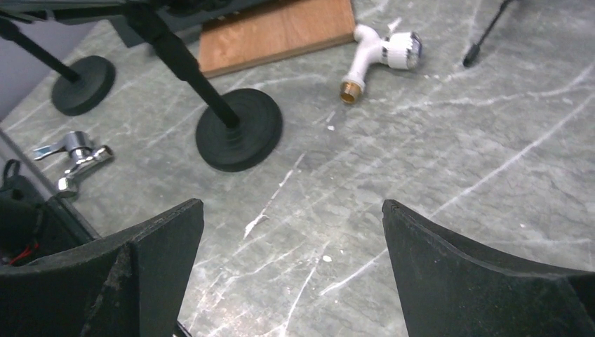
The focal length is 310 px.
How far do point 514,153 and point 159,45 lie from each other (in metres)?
0.327

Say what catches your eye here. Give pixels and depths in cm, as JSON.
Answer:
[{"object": "chrome handle", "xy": [74, 159], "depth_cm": 40.1}]

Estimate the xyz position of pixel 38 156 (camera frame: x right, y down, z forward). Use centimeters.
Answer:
(-35.4, -1.5, 40.3)

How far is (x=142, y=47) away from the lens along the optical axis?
49.4 cm

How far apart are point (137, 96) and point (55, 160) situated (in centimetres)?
14.9

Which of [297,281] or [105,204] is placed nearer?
[297,281]

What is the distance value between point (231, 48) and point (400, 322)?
385 millimetres

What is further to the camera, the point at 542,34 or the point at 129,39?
the point at 129,39

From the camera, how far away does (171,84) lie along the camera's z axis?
1.442 feet

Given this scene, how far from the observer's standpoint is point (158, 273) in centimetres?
10.4

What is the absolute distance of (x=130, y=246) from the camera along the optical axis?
88 mm

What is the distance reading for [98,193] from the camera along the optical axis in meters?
0.391

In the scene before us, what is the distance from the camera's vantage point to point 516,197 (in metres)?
0.268

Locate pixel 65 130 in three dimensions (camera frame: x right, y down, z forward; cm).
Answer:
(-36.1, -5.5, 45.8)

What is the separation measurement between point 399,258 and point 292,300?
187 millimetres

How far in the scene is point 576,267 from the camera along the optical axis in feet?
0.779

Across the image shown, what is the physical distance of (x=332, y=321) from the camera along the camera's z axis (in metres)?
0.265

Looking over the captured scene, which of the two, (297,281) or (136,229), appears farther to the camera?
(297,281)
